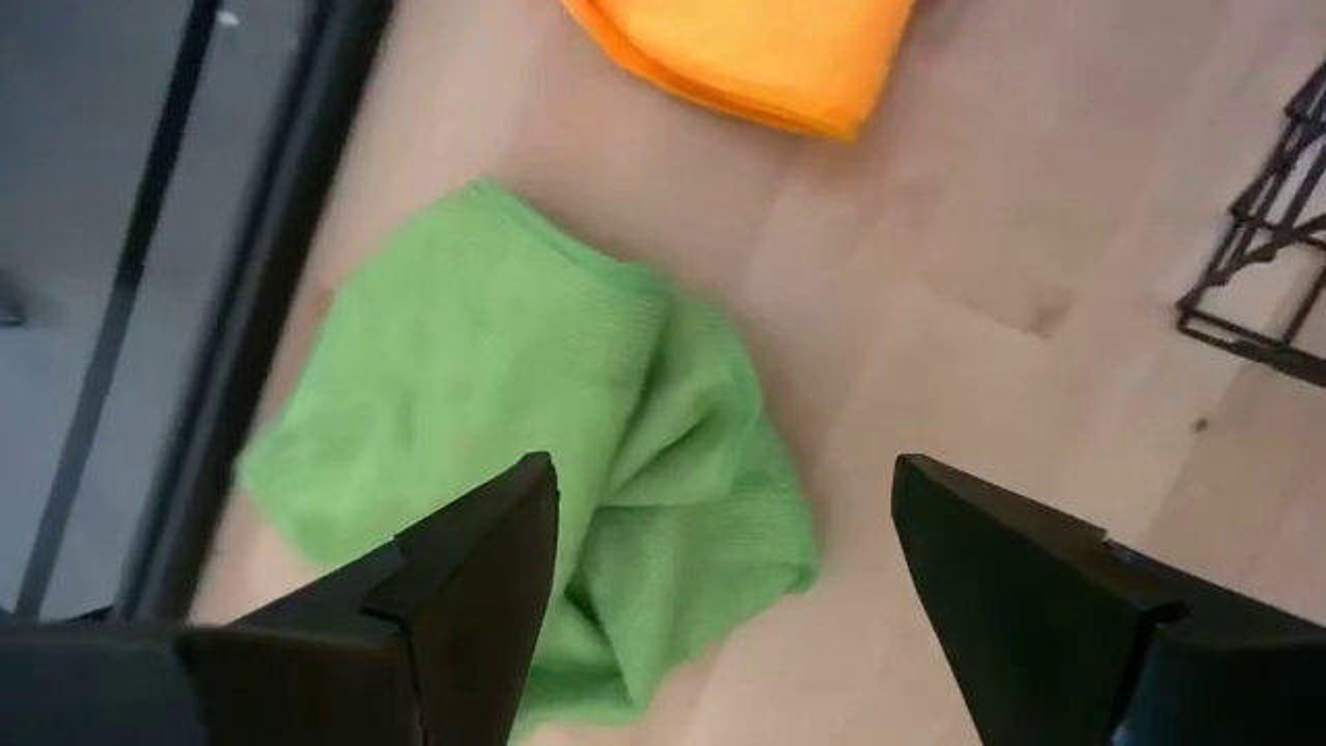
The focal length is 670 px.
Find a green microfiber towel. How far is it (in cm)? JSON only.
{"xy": [512, 345], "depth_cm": 17.7}
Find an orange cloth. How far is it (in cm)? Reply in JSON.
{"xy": [780, 61], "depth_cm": 17.6}
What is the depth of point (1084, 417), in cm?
19.5
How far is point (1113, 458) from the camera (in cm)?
19.3
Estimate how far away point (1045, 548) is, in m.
0.071
